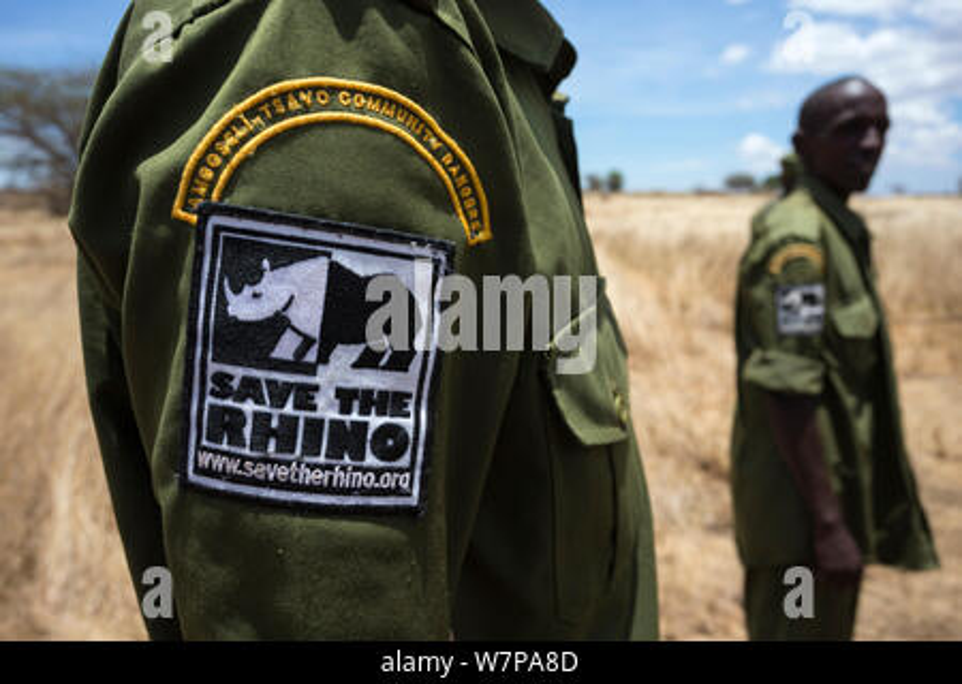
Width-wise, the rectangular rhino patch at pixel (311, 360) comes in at 9.1 cm.
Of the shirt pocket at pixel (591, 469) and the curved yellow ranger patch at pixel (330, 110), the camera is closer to the curved yellow ranger patch.
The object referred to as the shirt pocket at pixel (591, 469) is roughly 14.3 cm long.
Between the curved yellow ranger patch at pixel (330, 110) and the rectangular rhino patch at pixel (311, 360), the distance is 9.1 cm.
